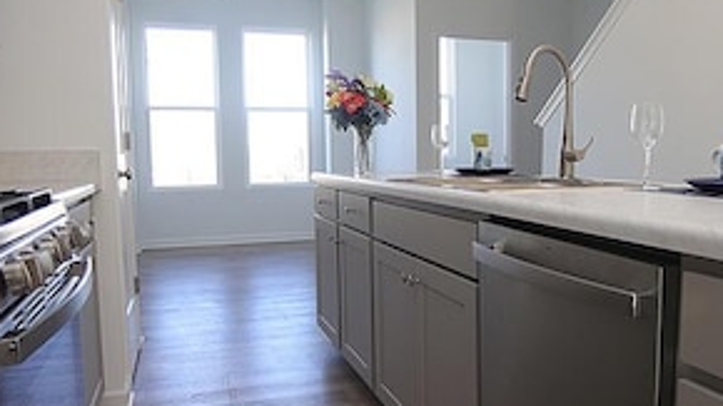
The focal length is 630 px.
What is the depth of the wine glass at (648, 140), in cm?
166.4
